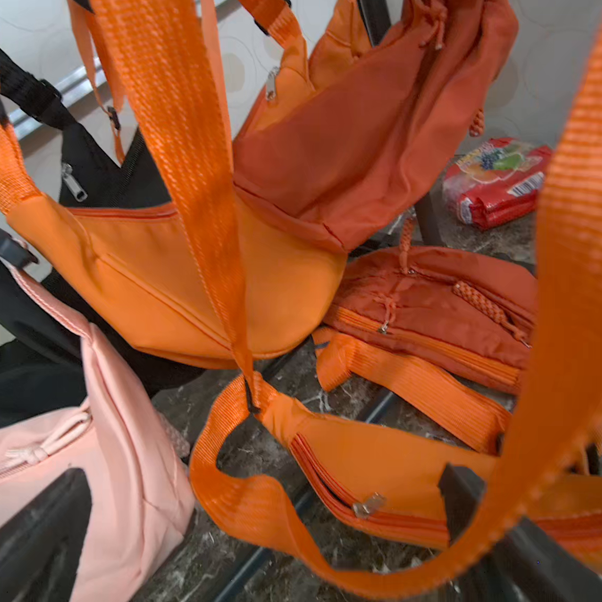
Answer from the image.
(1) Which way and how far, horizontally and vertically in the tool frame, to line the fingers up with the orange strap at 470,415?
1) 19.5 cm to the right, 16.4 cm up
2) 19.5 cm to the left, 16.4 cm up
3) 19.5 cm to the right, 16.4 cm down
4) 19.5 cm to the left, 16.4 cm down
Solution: 3)
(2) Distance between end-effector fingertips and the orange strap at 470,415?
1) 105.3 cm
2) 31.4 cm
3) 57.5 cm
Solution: 2)
